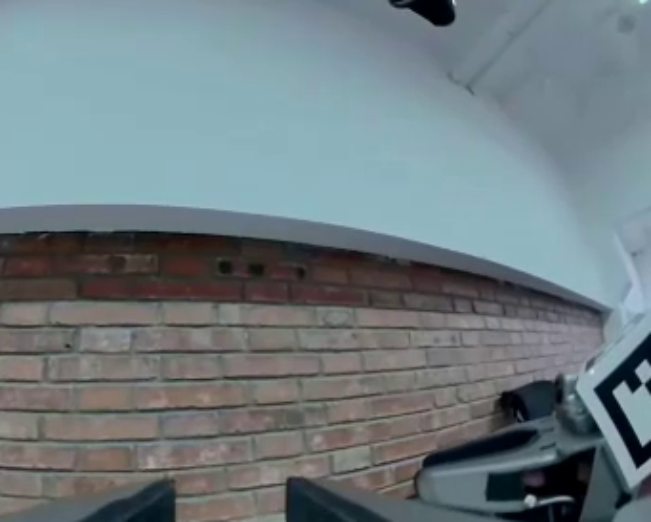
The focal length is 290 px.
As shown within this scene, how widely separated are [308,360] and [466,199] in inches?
33.00

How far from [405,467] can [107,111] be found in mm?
1127

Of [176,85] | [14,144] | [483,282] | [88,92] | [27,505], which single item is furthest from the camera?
[483,282]

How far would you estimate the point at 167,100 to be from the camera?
2.035 ft

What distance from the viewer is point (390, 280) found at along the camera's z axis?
2.914ft

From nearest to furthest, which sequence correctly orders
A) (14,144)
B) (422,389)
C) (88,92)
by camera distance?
1. (14,144)
2. (88,92)
3. (422,389)

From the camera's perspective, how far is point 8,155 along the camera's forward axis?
36.7 centimetres

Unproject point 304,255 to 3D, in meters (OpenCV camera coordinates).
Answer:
(-0.053, -0.015, 0.765)

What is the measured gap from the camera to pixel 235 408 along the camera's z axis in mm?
504

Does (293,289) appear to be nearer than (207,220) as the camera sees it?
No

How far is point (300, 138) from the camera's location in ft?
2.50

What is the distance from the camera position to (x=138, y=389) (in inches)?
16.66

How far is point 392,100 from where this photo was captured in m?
1.19

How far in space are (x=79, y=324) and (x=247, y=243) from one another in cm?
42.5

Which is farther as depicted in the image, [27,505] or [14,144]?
[14,144]

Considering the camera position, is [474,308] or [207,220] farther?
[474,308]

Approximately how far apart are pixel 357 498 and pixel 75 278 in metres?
0.65

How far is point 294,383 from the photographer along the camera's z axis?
59.5 cm

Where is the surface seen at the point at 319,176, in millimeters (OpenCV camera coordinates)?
(-9, -200, 720)

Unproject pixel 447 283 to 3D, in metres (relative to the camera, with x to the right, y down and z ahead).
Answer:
(0.423, 0.066, 1.037)

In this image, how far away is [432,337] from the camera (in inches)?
34.88

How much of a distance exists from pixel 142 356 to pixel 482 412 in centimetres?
103.9

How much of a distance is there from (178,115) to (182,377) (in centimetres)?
59.4
